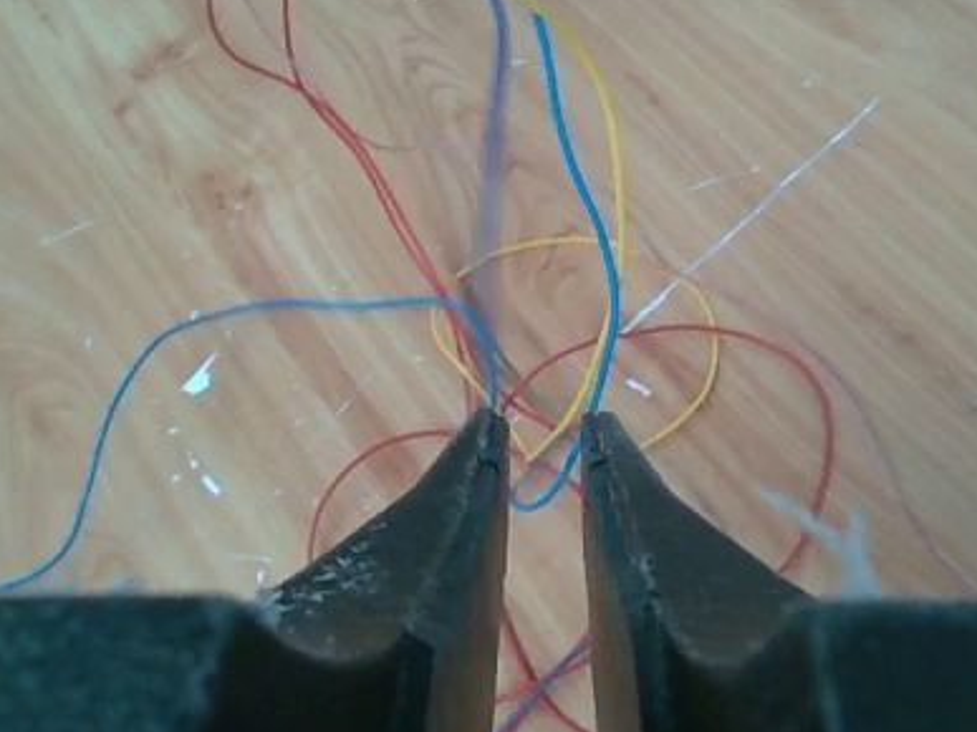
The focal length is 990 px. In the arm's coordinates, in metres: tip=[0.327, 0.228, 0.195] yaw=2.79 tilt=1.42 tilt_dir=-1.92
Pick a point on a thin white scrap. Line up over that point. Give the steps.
Thin white scrap: pixel (874, 102)
Going straight down, the gripper lands at: (542, 676)
Gap right in the picture ≈ 0.140 m
Gap up in the picture ≈ 0.230 m
Picture right, in the arm's axes = (cos(yaw), sin(yaw)) = (cos(2.79), sin(2.79)) = (-0.939, 0.344)
Picture up, in the arm's axes = (-sin(yaw), cos(yaw)) = (-0.344, -0.939)
Move = gap right * picture right + gap up * picture up = 0.140 * (-0.939, 0.344) + 0.230 * (-0.344, -0.939) = (-0.211, -0.168) m
Target = tip + move = (0.327, 0.228) + (-0.211, -0.168) = (0.116, 0.060) m
Distance to move = sqrt((-0.211)^2 + (-0.168)^2) = 0.270 m
Lined up before moving (within 0.02 m)? 0.270 >= 0.02, so no
